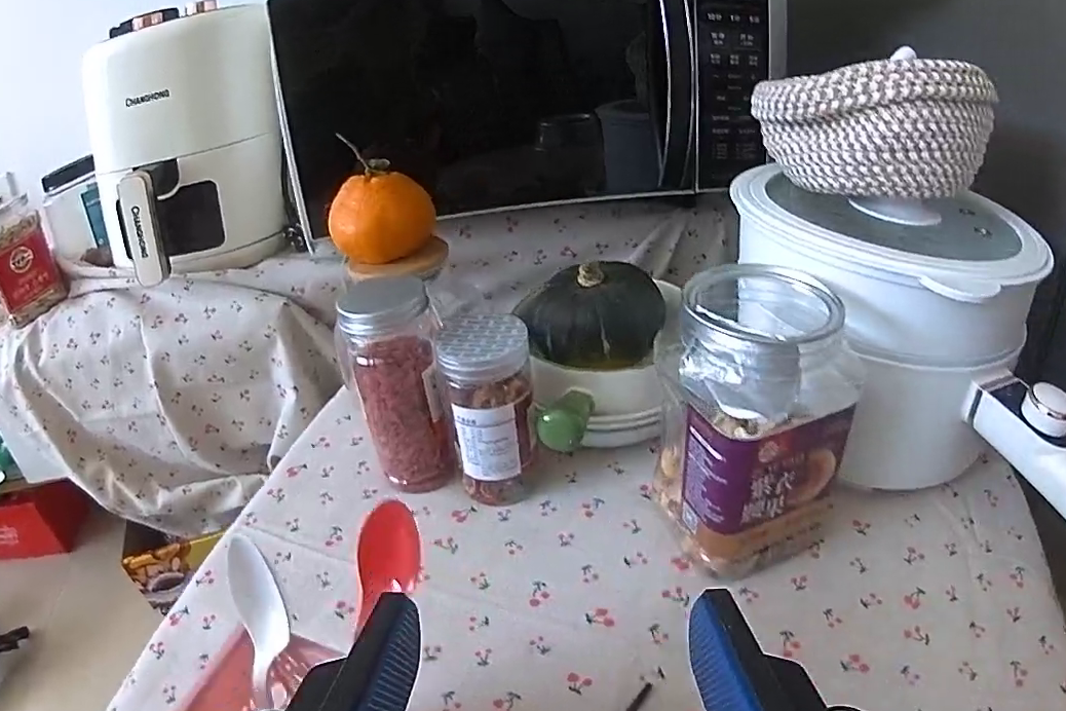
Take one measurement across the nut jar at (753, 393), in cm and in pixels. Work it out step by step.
Real size ≈ 18.8 cm
Edges: (705, 567), (787, 271)
Apparent size = √((787 - 705)² + (567 - 271)²) = 307 px
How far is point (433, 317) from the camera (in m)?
0.398
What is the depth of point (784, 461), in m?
0.333
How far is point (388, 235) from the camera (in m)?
0.463
